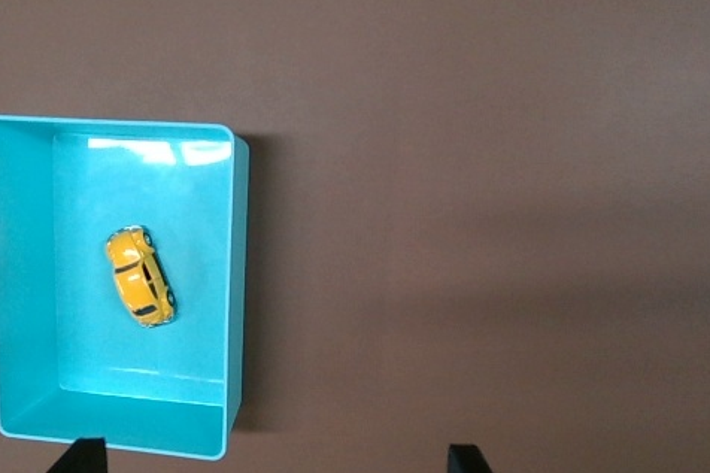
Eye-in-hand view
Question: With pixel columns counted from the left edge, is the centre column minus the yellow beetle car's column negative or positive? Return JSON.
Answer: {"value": "positive"}

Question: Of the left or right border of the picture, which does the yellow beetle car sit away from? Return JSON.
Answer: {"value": "right"}

